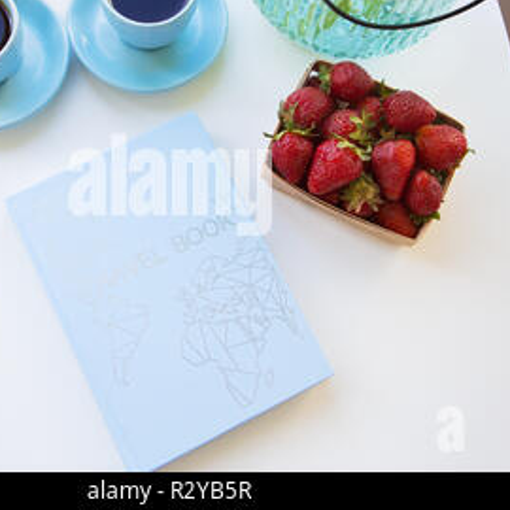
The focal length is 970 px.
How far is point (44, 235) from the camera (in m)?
0.690
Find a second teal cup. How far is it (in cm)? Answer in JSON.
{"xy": [138, 27], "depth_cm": 65.5}
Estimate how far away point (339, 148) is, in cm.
63.7
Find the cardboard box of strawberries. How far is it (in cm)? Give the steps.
Location: (365, 150)
Endpoints: (280, 108), (446, 189)
Size in pixels = √((446 − 280)² + (189 − 108)²) = 185 px
Physical size ≈ 12.4 cm
Depth = focal length × physical size ÷ size in pixels = 970 × 12.4 ÷ 185 = 65.0 cm
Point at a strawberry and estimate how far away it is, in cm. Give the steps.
Location: (393, 167)
Endpoints: (391, 201), (395, 140)
Size in pixels = √((395 − 391)² + (201 − 140)²) = 61 px
Physical size ≈ 4.0 cm
Depth = focal length × physical size ÷ size in pixels = 970 × 4.0 ÷ 61 = 63.6 cm
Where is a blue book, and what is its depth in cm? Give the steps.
Location: (167, 291)
Endpoints: (99, 155), (231, 427)
Size in pixels = √((231 − 99)² + (427 − 155)²) = 302 px
Physical size ≈ 21.2 cm
Depth = focal length × physical size ÷ size in pixels = 970 × 21.2 ÷ 302 = 68.1 cm
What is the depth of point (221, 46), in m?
0.711
